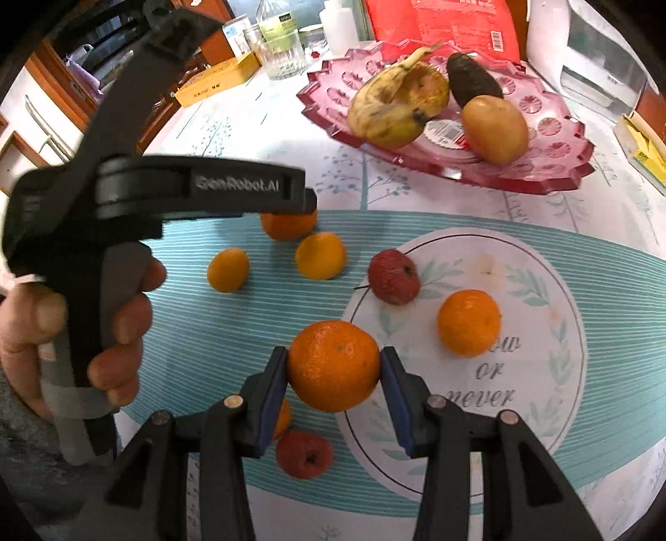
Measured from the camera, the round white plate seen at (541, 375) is 0.127 m away.
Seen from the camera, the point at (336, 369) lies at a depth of 0.103 m.
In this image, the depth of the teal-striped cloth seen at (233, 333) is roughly 0.185 m.
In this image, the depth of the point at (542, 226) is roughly 0.160 m.
